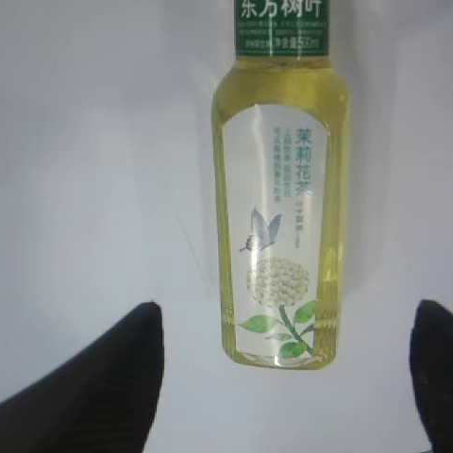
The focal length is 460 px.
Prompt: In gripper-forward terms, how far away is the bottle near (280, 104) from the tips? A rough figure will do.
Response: 9 cm.

